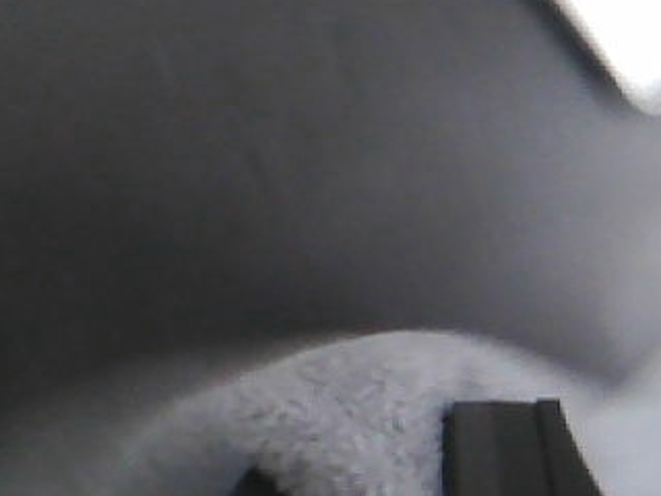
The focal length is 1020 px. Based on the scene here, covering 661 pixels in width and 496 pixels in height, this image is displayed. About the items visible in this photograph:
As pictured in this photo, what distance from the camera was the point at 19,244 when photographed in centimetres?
36.3

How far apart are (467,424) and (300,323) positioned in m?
0.277

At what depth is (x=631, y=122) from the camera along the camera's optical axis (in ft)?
1.469

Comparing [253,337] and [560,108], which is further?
[560,108]

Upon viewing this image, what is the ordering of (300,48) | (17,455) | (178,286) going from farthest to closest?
(300,48), (178,286), (17,455)

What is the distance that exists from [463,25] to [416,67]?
32mm

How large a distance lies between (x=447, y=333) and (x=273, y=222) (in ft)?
0.264

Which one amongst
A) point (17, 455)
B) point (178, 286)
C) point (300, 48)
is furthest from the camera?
point (300, 48)

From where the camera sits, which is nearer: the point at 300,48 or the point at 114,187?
the point at 114,187

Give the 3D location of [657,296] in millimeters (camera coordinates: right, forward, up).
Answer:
(141, 431, -21)

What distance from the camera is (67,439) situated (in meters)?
0.352

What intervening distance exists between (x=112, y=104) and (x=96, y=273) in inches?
2.55

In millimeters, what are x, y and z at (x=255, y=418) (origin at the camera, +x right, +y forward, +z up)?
(-8, 105, -17)

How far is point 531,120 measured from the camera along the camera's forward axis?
0.433 meters

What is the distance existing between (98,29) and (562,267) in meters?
0.207

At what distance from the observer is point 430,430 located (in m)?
0.105

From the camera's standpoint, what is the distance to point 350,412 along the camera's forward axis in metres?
0.103

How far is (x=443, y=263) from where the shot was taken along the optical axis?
1.330 feet

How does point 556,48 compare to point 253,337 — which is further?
point 556,48

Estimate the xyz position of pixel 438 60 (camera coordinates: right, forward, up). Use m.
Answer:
(0.046, 0.428, 0.079)

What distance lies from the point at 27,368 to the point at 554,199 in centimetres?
21.8

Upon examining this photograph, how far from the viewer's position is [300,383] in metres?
0.109

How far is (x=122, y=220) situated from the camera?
37.5 cm
